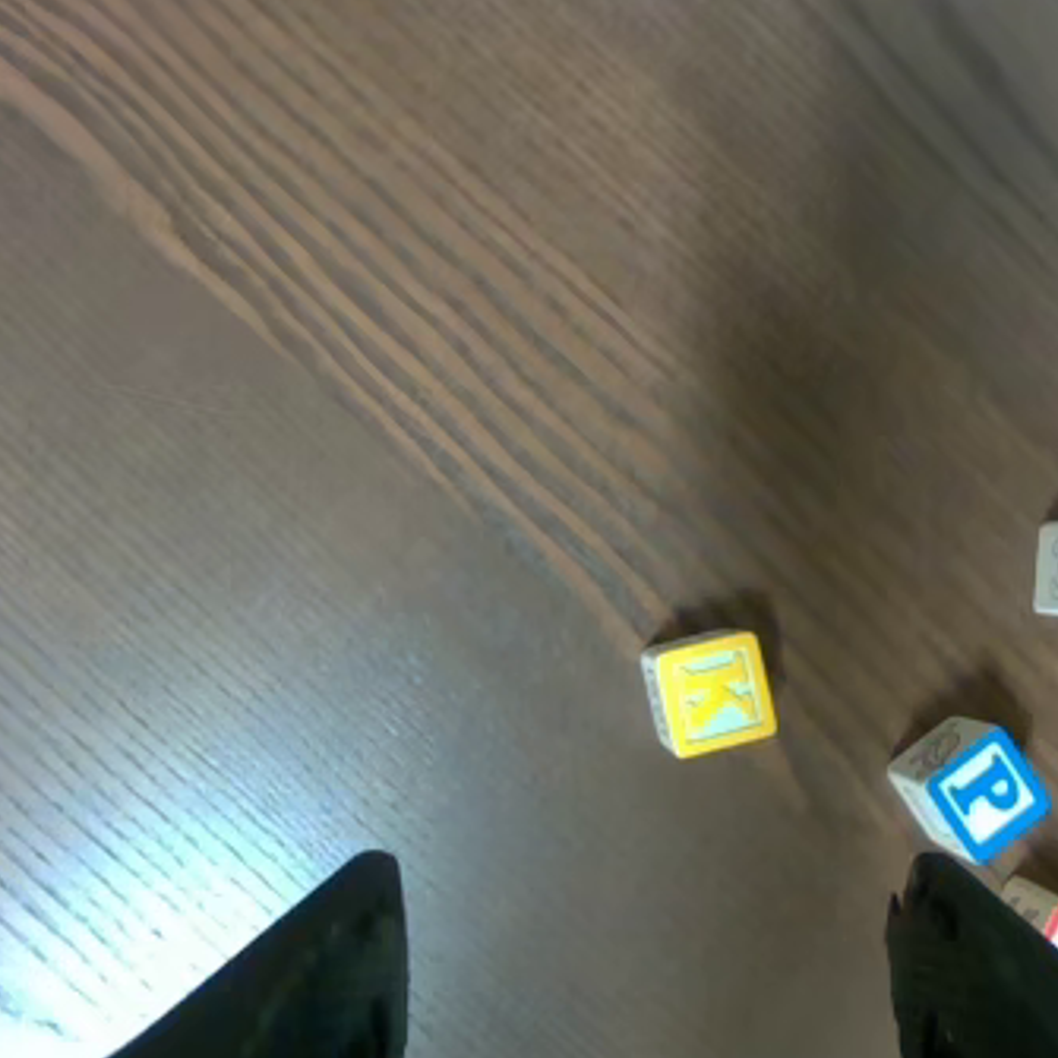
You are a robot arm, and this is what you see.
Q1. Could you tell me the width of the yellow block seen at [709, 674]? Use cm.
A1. 3.2

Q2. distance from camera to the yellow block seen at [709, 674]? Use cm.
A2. 29.0

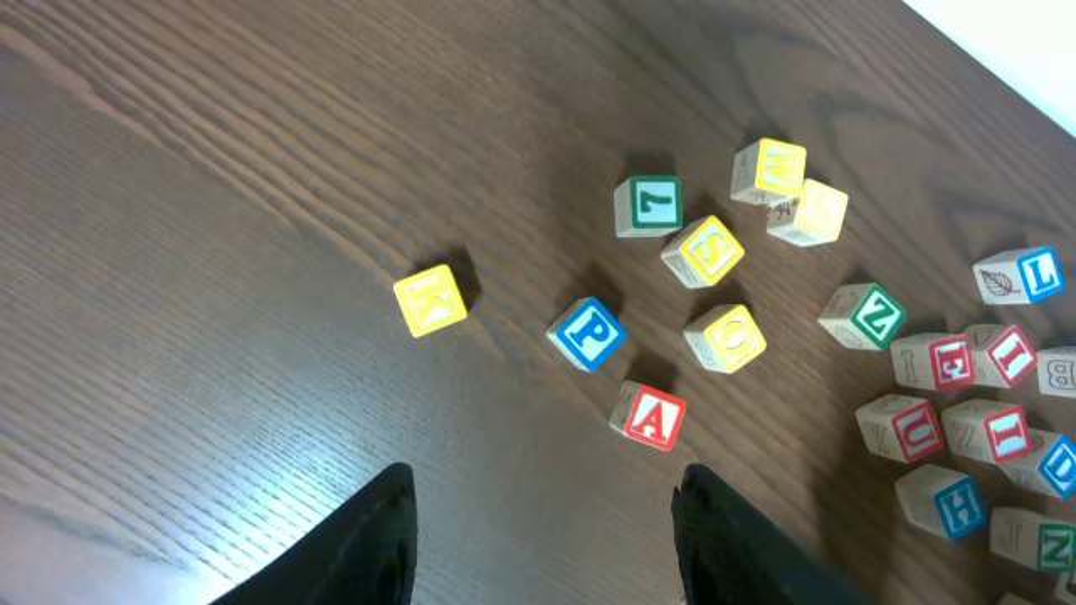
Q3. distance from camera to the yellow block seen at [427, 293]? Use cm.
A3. 28.1

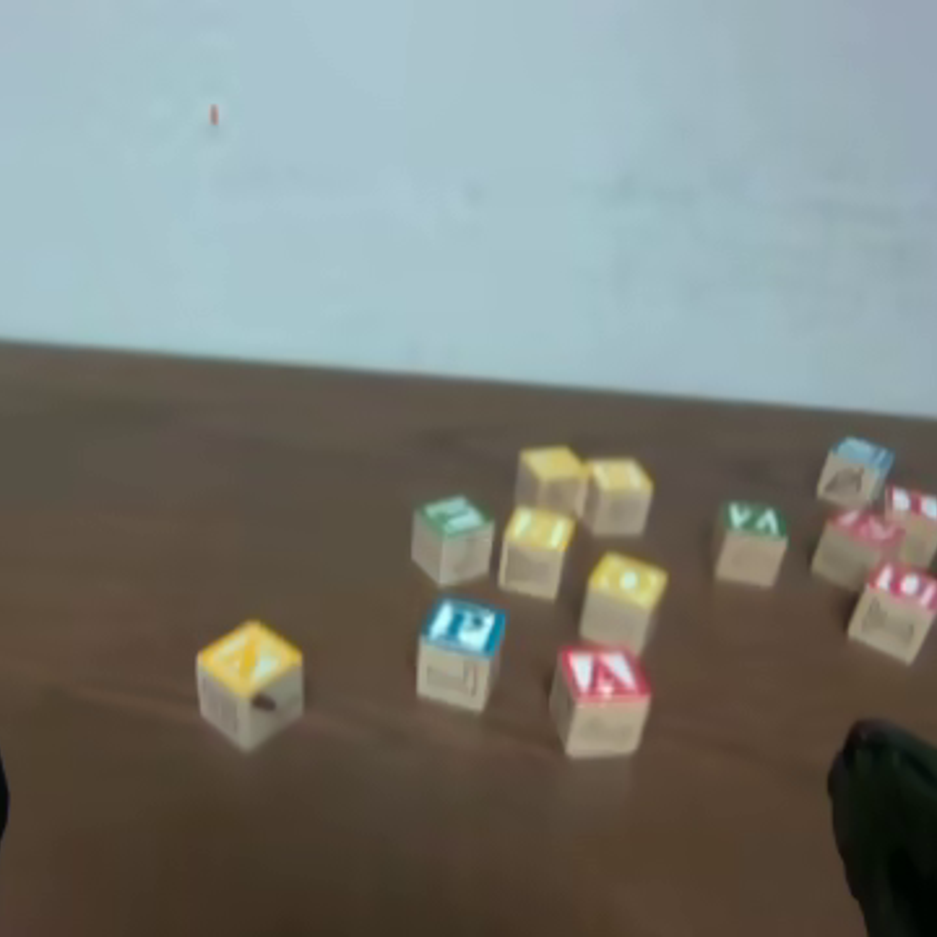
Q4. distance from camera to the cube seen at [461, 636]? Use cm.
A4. 33.8

